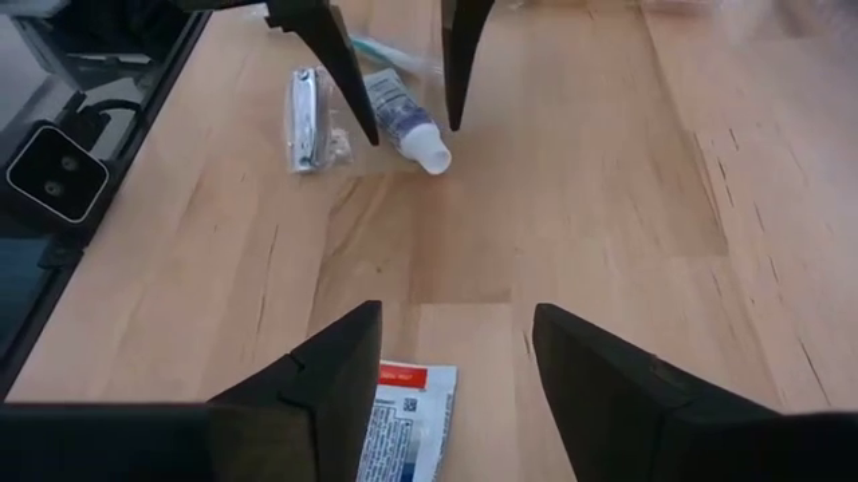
The lateral correction needed for the metal clipper at pixel (309, 117) is to the left.
In the gripper's forward direction, the gap from the tips to the metal clipper at pixel (309, 117) measures 176 mm.
In the camera picture, the vertical way to aim at the metal clipper at pixel (309, 117) is up.
